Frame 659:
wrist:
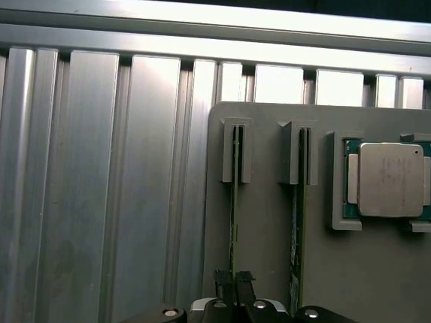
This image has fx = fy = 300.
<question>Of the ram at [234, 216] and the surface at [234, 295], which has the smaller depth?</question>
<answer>surface at [234, 295]</answer>
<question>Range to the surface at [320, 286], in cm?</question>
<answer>17.6</answer>
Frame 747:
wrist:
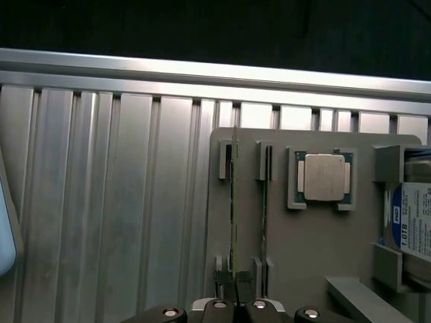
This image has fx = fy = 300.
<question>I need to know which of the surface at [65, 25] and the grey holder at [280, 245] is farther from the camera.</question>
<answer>surface at [65, 25]</answer>
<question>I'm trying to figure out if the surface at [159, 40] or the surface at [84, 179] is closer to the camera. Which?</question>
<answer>surface at [84, 179]</answer>
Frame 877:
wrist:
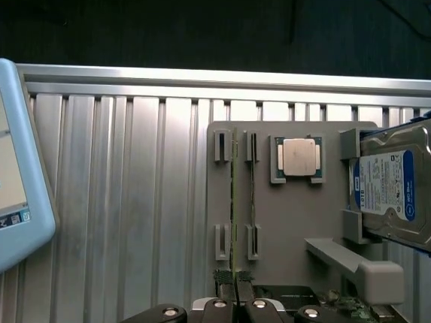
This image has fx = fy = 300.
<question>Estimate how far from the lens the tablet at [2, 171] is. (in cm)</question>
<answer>32.0</answer>
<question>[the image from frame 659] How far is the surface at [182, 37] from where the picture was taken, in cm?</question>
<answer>19.3</answer>
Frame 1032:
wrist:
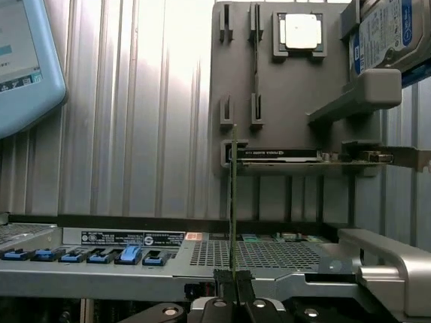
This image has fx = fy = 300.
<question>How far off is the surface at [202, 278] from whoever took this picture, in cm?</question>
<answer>19.3</answer>
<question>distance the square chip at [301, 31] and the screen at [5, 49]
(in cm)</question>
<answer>34.0</answer>
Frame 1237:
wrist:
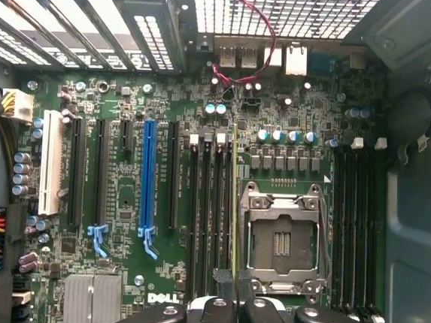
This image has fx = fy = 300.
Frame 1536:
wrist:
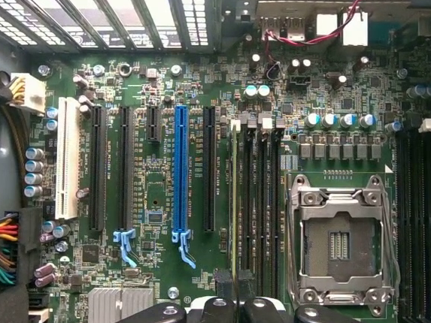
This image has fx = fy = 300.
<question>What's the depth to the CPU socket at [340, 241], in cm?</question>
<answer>21.6</answer>
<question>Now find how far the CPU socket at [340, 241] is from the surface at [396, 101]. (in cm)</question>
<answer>11.5</answer>
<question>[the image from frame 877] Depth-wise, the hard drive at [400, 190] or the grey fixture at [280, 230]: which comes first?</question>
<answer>hard drive</answer>
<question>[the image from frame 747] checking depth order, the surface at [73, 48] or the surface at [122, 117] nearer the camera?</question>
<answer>surface at [122, 117]</answer>
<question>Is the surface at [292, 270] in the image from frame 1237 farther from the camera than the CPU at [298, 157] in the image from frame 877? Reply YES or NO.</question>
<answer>NO.</answer>
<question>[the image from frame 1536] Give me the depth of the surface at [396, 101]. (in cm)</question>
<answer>22.4</answer>
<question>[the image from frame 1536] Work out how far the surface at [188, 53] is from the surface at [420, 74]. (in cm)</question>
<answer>17.9</answer>
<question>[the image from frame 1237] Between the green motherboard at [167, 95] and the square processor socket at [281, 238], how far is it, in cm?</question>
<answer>15.9</answer>
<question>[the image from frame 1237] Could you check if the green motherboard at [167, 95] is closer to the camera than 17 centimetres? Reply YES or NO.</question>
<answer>NO.</answer>
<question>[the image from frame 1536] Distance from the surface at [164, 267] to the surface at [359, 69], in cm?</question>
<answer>20.9</answer>
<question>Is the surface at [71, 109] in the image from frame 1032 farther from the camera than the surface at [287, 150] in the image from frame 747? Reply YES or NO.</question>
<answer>YES.</answer>
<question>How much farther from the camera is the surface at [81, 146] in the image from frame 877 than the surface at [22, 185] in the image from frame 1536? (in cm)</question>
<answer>14.0</answer>
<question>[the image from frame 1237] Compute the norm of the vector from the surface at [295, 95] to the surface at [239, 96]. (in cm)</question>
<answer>5.0</answer>
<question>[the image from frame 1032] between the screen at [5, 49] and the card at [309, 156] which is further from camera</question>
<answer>screen</answer>
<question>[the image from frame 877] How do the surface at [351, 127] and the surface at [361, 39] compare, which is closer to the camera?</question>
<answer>surface at [351, 127]</answer>
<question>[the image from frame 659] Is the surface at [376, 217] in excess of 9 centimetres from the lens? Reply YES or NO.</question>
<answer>YES.</answer>
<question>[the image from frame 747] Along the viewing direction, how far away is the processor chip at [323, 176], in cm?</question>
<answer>27.0</answer>
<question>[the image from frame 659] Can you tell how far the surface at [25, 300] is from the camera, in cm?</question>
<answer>18.4</answer>
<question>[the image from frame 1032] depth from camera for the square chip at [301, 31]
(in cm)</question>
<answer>35.3</answer>
